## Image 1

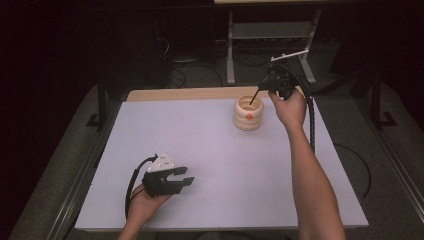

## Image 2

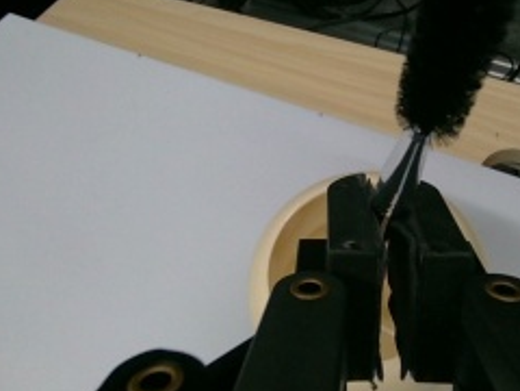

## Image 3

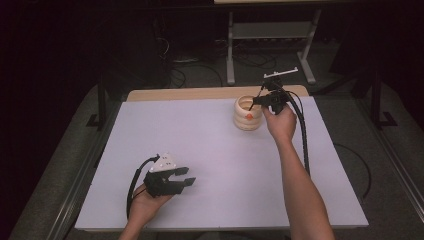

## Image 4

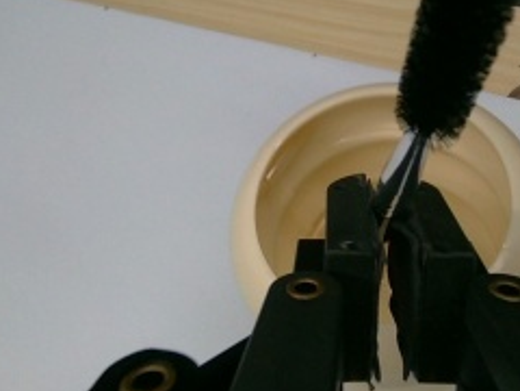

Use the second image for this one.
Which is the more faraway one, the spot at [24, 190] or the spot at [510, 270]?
The spot at [24, 190]
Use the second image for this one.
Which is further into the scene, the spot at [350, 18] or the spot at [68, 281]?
The spot at [350, 18]
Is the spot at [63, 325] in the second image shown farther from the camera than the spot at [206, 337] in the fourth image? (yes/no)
Yes
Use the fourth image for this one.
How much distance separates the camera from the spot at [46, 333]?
Roughly 10.9 inches
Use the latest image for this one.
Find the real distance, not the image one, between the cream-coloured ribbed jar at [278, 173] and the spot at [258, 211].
Roughly 0.7 inches
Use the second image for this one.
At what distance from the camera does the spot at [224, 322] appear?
Roughly 11.9 inches
